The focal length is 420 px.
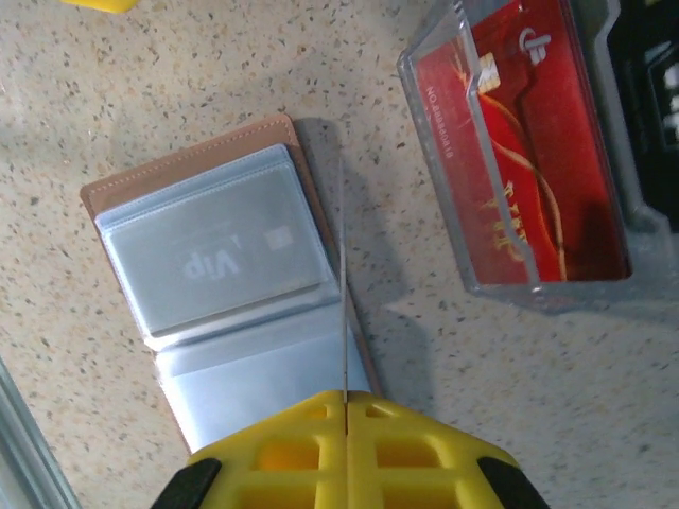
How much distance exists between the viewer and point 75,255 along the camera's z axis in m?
0.20

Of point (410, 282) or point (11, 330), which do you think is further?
point (11, 330)

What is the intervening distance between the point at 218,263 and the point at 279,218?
0.114 ft

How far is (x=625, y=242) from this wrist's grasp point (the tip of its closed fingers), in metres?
0.10

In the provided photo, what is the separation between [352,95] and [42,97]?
5.68 inches

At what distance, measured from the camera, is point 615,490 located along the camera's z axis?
0.19m

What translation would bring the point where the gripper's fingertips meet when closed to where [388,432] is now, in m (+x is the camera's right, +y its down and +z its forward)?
(0.007, -0.005, -0.022)

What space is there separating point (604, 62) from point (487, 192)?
53mm

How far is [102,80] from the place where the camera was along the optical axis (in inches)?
7.28

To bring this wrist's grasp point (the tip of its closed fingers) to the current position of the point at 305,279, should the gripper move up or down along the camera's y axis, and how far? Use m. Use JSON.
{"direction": "up", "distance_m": 0.026}

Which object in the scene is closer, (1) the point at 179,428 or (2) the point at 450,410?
(2) the point at 450,410

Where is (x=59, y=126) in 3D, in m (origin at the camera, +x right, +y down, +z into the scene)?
(-0.131, -0.062, 0.192)

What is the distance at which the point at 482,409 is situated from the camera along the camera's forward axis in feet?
0.62

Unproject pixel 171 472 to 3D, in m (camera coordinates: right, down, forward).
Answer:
(-0.091, 0.115, 0.221)

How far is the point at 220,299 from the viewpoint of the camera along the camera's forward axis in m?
0.18

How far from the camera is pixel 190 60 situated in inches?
7.01

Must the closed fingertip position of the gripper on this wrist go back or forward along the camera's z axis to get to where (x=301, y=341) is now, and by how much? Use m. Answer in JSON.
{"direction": "forward", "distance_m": 0.092}

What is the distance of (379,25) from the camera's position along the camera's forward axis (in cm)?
16.6

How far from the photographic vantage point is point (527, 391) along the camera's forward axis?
0.19m

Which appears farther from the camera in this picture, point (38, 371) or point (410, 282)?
point (38, 371)

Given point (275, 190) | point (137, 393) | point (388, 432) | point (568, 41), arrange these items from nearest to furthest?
point (388, 432) → point (568, 41) → point (275, 190) → point (137, 393)

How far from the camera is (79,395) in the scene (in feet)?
0.72

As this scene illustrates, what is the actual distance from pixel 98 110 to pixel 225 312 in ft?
0.36

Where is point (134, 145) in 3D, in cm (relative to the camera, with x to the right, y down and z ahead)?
(-9.5, -5.2, 18.9)

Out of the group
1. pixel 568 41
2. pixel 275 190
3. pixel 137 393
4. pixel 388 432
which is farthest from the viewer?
pixel 137 393

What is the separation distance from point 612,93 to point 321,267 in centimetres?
11.6

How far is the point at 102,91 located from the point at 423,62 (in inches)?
5.61
